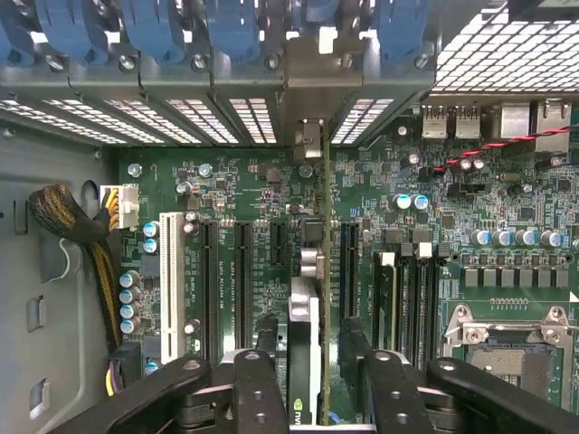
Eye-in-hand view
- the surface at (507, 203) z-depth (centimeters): 20.6
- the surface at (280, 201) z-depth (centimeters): 20.9
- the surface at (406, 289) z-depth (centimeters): 20.8
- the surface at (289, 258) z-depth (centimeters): 21.0
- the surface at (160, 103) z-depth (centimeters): 11.7
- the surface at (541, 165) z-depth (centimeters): 20.1
